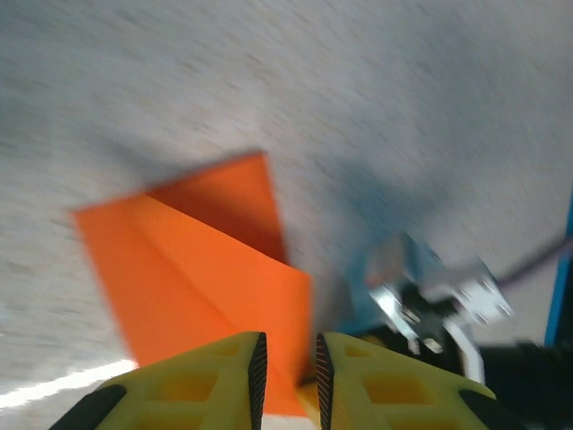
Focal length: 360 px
From the viewpoint, point column 479, row 68 is farther than point column 29, row 95 by approximately 17.9 cm.
The straight-line distance between point column 479, row 68 and point column 16, row 382 is 36.8 cm.
Point column 468, row 32 and point column 210, row 19 differ in depth, and the closer of them is point column 210, row 19.
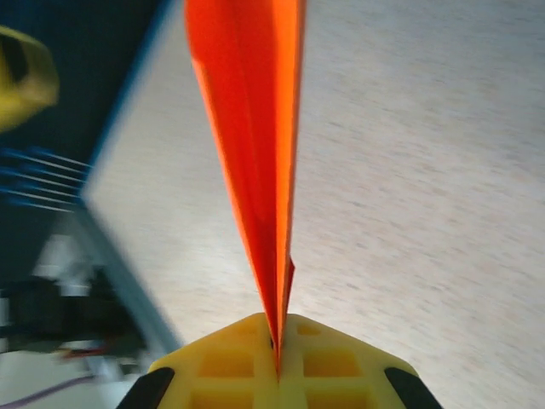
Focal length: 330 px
From the viewpoint, point column 150, row 17 is farther than point column 407, row 210 by approximately 37.1 cm.
The straight-line distance between point column 407, row 210 and point column 133, row 164 is 45.8 cm.
Point column 341, row 106 and point column 133, row 164 differ in depth, and the closer of them is point column 341, row 106.
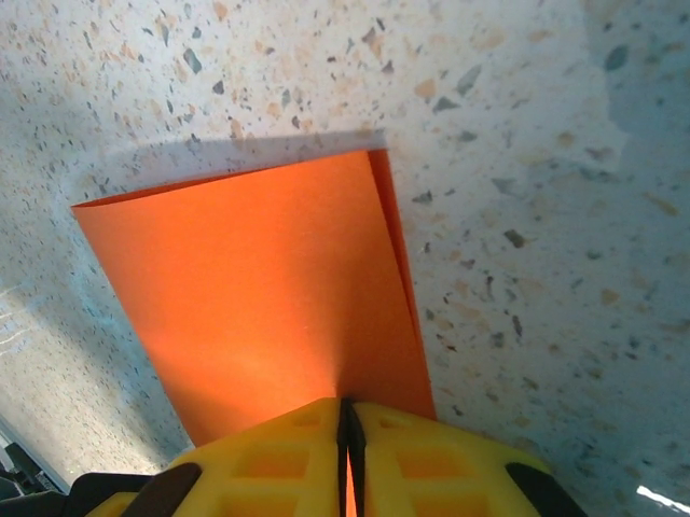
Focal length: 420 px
The straight-line distance between point column 220, row 72 and point column 220, row 137 is 1.2 cm.
Point column 134, row 321 and point column 220, row 72 differ in depth, and the closer of them is point column 220, row 72.
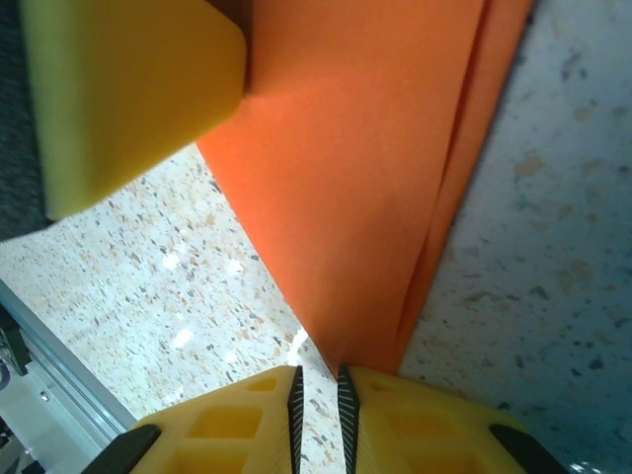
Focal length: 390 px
The straight-line distance between point column 123, row 294 and point column 392, row 193 is 13.1 cm.
Point column 252, row 51 and point column 98, row 226 differ in depth, and the closer of them is point column 252, row 51.
